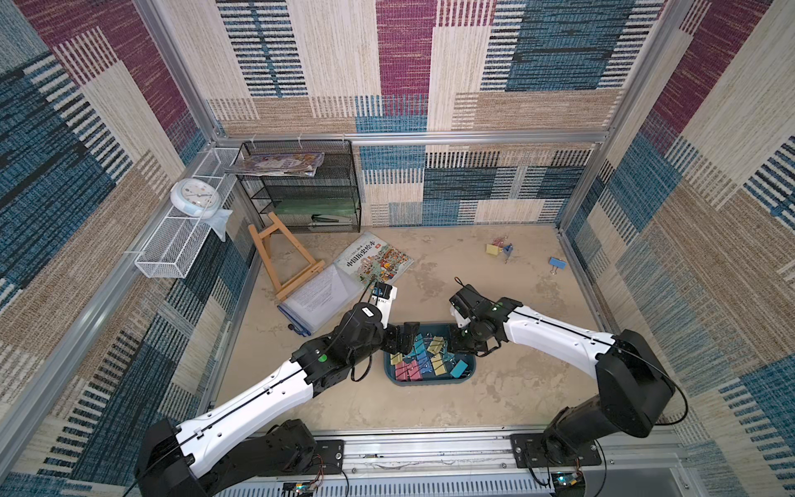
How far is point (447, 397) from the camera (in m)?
0.841
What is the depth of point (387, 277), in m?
1.076
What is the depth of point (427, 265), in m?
1.117
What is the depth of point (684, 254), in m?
0.733
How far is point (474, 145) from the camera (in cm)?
100.8
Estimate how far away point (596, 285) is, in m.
1.070
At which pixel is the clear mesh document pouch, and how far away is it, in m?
(311, 308), 1.005 m
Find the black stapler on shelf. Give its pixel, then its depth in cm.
(316, 218), 112.4 cm
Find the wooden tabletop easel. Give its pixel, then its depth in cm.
(282, 293), 99.2 cm
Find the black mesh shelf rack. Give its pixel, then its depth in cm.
(326, 201), 110.5 cm
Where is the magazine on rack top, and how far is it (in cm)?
(305, 164), 88.5 cm
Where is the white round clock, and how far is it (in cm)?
(203, 199), 77.2 cm
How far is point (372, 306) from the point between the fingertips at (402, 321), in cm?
18.8
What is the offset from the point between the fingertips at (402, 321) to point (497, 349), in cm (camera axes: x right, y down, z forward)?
21.0, 4.9, -6.3
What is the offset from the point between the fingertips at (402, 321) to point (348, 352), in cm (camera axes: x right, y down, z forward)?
-9.7, 1.3, -20.7
